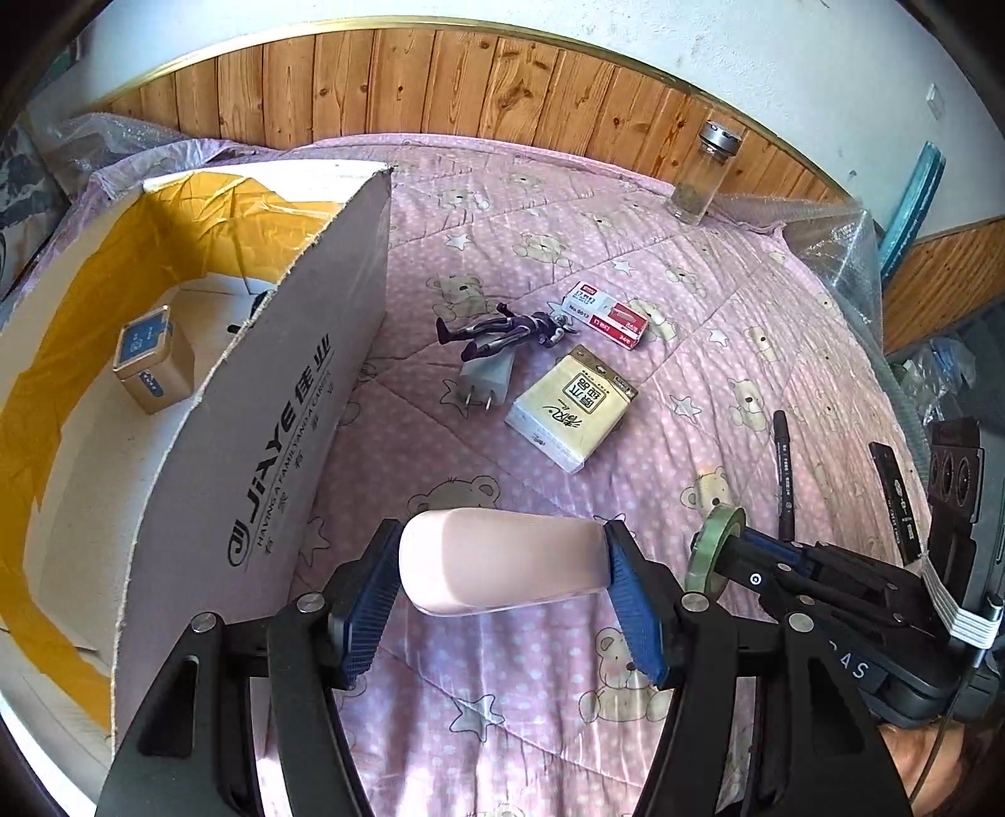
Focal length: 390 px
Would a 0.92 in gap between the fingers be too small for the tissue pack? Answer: Yep
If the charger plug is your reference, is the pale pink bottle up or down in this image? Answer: Down
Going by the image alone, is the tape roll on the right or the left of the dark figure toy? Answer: Right
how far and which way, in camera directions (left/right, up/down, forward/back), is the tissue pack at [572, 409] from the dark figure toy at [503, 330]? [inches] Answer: Right 1.6 in; down 2.2 in; back 1.2 in
